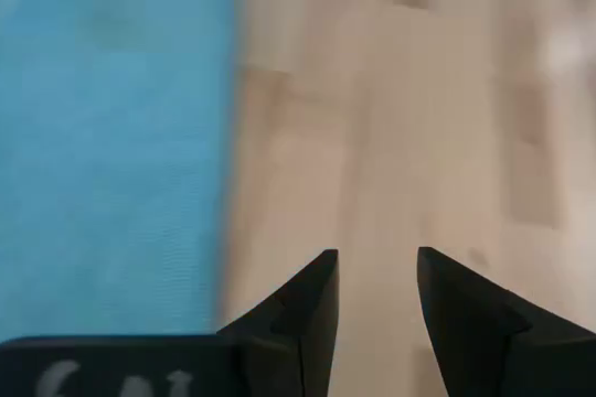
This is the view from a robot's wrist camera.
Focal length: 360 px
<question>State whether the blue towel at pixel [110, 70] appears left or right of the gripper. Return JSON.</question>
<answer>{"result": "left"}</answer>
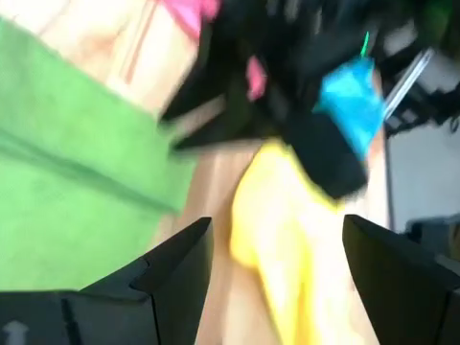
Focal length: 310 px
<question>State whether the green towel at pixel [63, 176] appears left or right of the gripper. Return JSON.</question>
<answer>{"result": "left"}</answer>
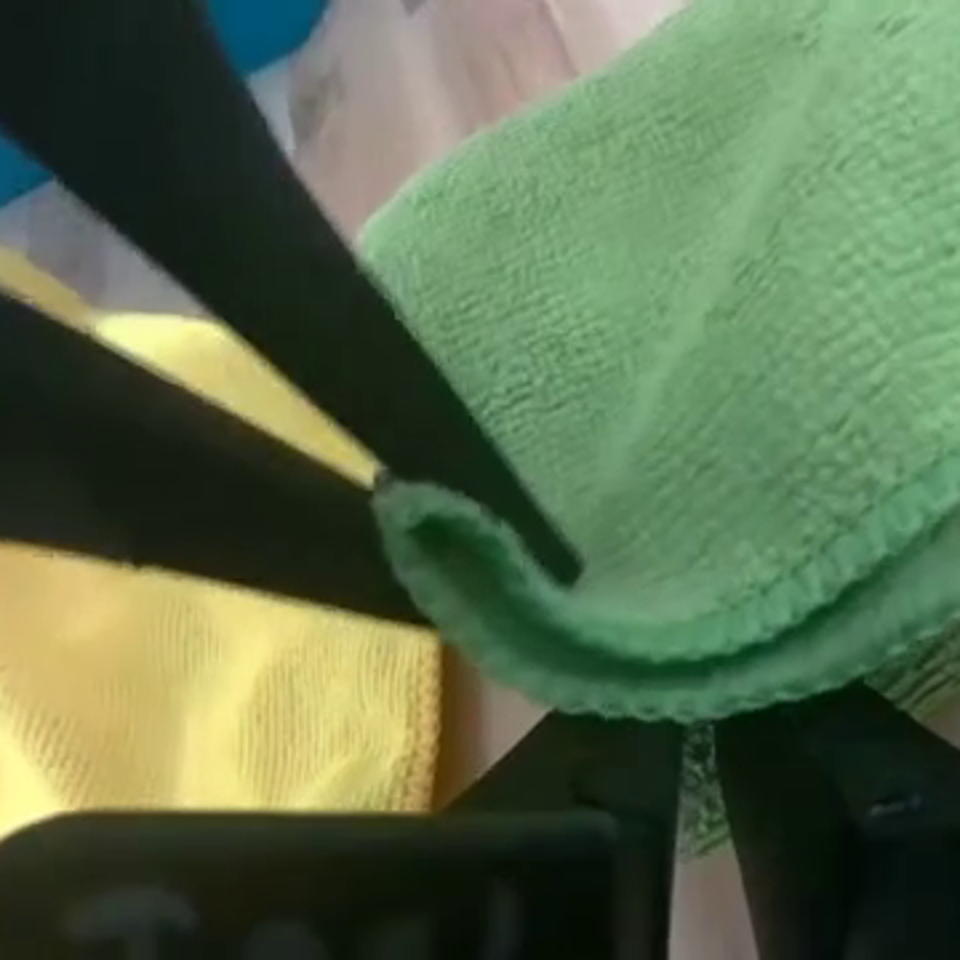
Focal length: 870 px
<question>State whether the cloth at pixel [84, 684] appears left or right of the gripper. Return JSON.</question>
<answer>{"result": "left"}</answer>
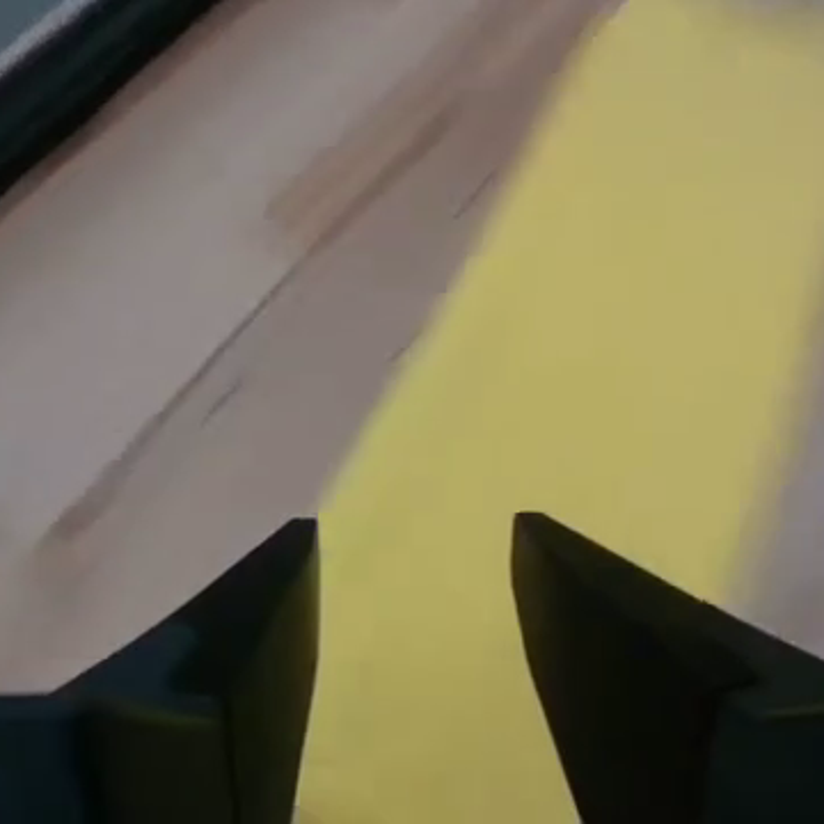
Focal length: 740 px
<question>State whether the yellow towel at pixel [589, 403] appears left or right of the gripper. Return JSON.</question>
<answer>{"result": "right"}</answer>
